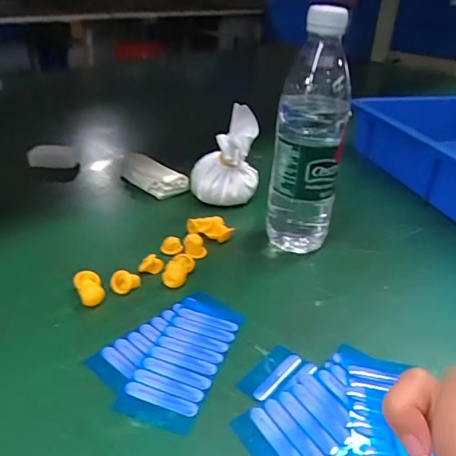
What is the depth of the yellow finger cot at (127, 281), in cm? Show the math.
Endpoints: (109, 282), (140, 282)
True size ≈ 2.7 cm
Size in pixels = 140 − 109 = 31 px
Focal length ≈ 450 px
Distance = focal length × true size / size in pixels = 450 × 2.7 / 31 = 39.2 cm
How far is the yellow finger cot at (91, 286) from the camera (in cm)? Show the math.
Endpoints: (81, 270), (98, 305)
True size ≈ 3.4 cm
Size in pixels = √((98 − 81)² + (305 − 270)²) = 39 px
Distance = focal length × true size / size in pixels = 450 × 3.4 / 39 = 39.2 cm
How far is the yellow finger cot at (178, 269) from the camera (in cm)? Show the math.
Endpoints: (188, 254), (166, 287)
True size ≈ 3.6 cm
Size in pixels = √((188 − 166)² + (287 − 254)²) = 40 px
Distance = focal length × true size / size in pixels = 450 × 3.6 / 40 = 40.5 cm
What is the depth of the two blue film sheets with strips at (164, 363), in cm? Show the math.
Endpoints: (203, 293), (140, 421)
True size ≈ 10.8 cm
Size in pixels = √((203 − 140)² + (421 − 293)²) = 143 px
Distance = focal length × true size / size in pixels = 450 × 10.8 / 143 = 34.0 cm
